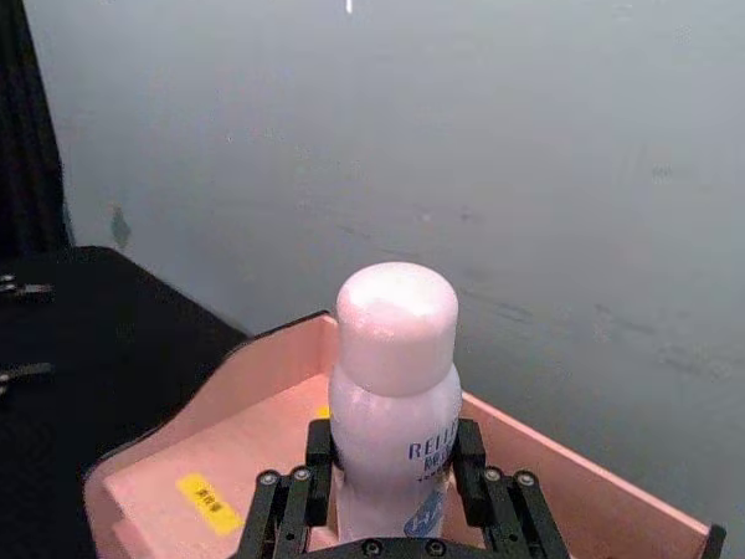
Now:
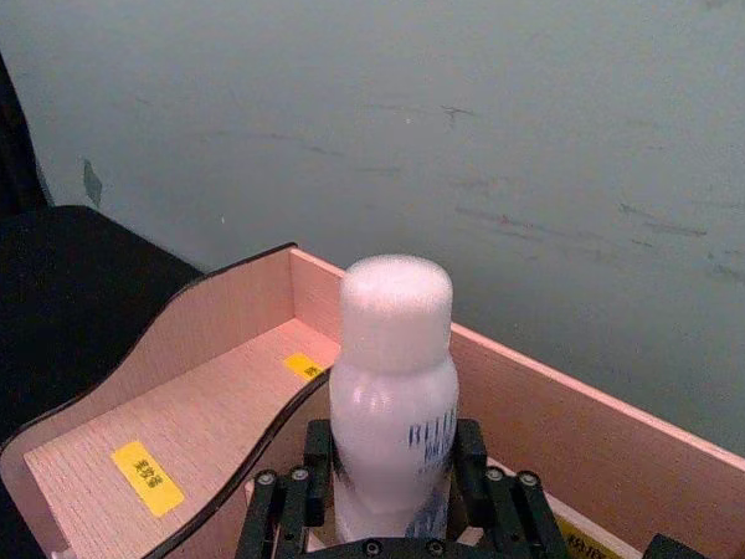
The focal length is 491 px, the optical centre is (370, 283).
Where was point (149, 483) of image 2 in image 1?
[211, 509]
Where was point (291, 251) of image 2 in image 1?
[323, 318]
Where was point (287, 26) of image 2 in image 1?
[329, 129]
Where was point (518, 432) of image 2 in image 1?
hidden
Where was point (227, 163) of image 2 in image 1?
[259, 228]
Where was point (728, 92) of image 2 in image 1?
[672, 233]
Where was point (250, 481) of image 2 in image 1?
hidden
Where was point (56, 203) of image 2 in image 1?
[80, 241]
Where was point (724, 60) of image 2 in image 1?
[669, 210]
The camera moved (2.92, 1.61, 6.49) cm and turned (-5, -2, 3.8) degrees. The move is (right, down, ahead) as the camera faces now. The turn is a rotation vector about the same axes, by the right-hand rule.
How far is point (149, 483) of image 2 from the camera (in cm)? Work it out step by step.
Same point in image 1: (211, 509)
Lens distortion: small
Corrected for the turn = (211, 509) rotated by (5, 2, -3.8) degrees = (248, 466)
Disparity in x = 248 - 149 = 99 px
Pixels from centre = 248 - 370 = -122 px
Depth = (focal length * move right - pixels from centre * move ahead) / disparity = (491 * 2.92 - (-122) * 6.49) / 99 = (1433.72 - (-791.78)) / 99 = 2225.5 / 99 = 22.5 cm
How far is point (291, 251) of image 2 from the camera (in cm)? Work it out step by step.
Same point in image 1: (323, 318)
Lens distortion: small
Corrected for the turn = (323, 318) rotated by (5, 2, -3.8) degrees = (341, 278)
Disparity in x = 341 - 291 = 50 px
Pixels from centre = 341 - 370 = -29 px
Depth = (focal length * move right - pixels from centre * move ahead) / disparity = (491 * 2.92 - (-29) * 6.49) / 50 = (1433.72 - (-188.21)) / 50 = 1621.93 / 50 = 32.4 cm
